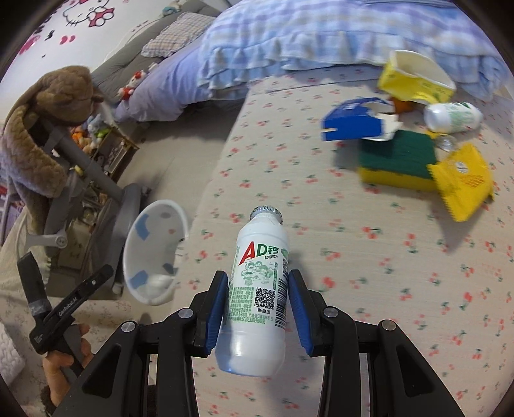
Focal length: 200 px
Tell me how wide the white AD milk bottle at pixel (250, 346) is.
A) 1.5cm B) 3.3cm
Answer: B)
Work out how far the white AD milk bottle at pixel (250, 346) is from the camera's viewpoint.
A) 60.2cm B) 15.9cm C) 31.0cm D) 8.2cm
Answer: D)
